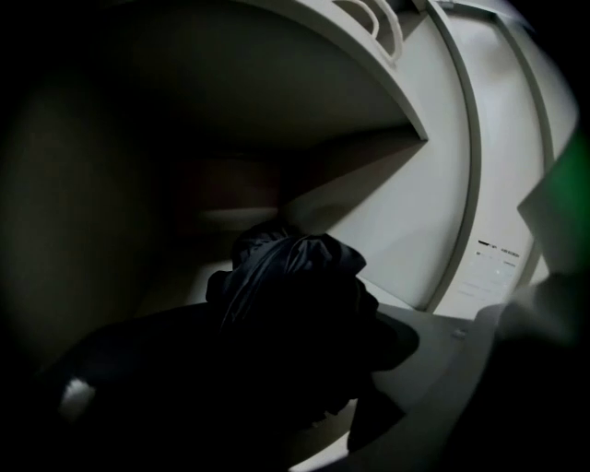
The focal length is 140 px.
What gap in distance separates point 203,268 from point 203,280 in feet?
0.102

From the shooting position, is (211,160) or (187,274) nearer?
(187,274)

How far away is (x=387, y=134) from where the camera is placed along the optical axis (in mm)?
124

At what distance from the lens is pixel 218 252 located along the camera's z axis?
250 mm

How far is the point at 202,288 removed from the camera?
15.8 centimetres

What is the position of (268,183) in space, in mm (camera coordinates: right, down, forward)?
(-70, -143, 376)

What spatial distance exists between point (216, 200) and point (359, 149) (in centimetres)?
32.1

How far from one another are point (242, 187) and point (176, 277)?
26.0cm

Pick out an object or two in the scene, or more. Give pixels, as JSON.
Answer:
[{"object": "shelf", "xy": [406, 217]}, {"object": "umbrella", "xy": [294, 276]}]

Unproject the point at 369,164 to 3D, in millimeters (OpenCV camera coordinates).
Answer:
(101, -93, 161)

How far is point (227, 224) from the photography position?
1.140 feet

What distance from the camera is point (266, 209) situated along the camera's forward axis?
1.311 feet

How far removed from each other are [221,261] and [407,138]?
312 mm

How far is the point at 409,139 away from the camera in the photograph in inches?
4.17

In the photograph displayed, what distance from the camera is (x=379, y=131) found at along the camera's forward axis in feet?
0.432

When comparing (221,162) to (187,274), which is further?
(221,162)

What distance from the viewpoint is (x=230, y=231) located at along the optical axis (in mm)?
350
